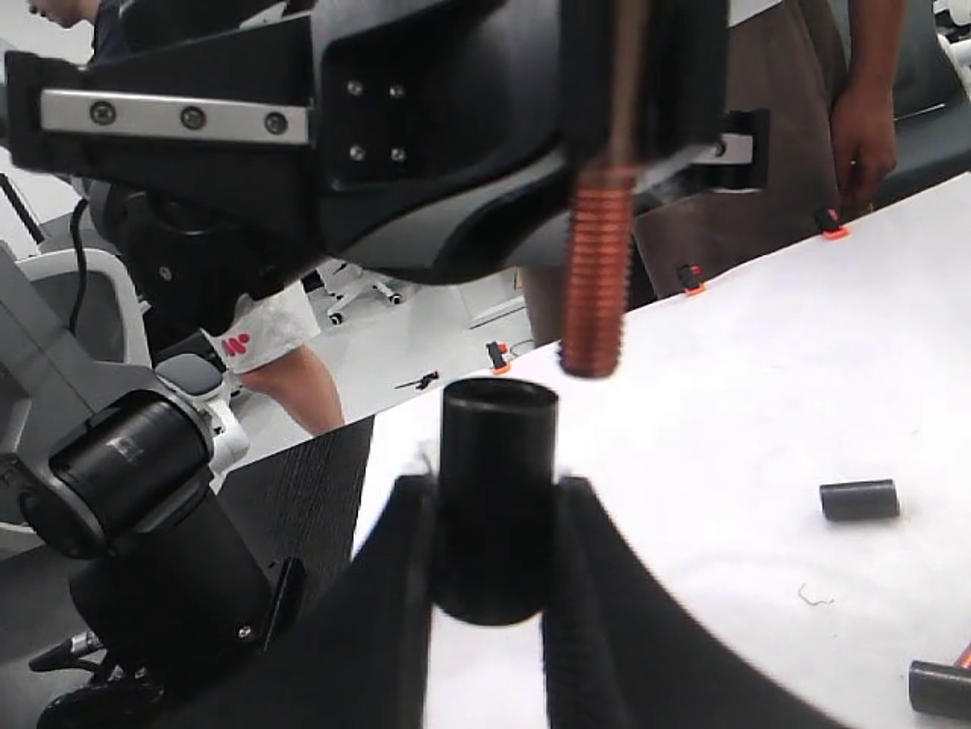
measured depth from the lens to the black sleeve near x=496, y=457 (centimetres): 10.1
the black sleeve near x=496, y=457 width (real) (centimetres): 1.7
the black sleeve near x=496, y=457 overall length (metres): 0.035
